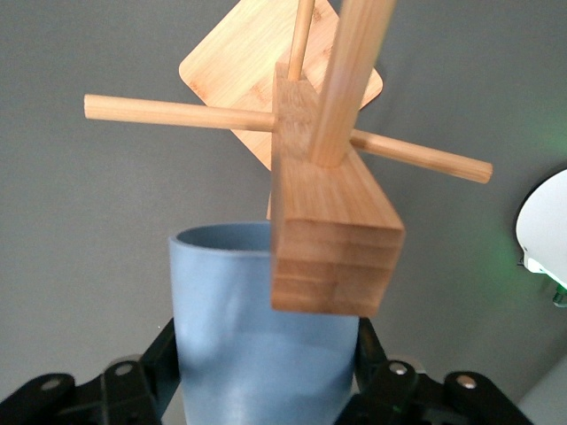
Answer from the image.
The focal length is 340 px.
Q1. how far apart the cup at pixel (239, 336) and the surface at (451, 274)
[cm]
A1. 48.6 centimetres

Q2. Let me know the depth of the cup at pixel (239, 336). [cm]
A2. 10.9 centimetres

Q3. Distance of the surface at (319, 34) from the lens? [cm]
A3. 35.2 centimetres

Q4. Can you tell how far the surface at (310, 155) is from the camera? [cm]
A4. 9.6 centimetres

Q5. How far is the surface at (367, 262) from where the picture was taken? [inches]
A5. 2.9 inches

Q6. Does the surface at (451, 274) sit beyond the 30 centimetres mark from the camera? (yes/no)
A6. yes

